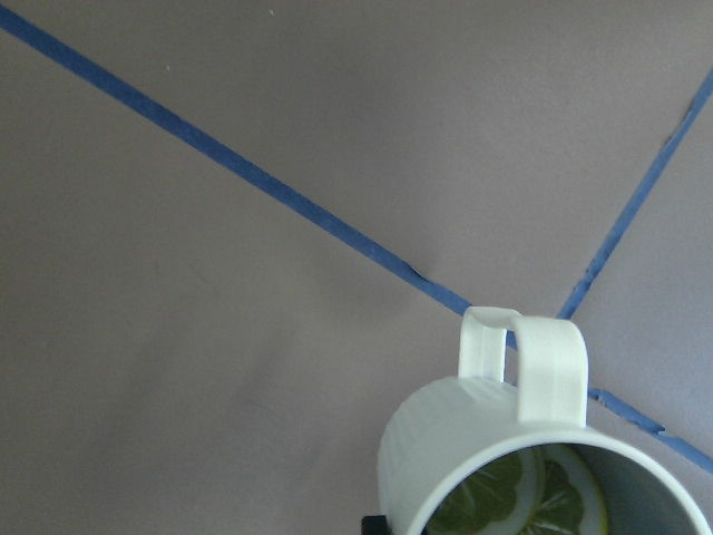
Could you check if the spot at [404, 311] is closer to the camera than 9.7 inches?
No

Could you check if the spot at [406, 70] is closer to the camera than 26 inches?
Yes

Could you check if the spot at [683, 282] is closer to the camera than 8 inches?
No

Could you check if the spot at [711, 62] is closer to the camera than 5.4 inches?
No

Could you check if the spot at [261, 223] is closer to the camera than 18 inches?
Yes

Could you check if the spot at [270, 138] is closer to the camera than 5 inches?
No

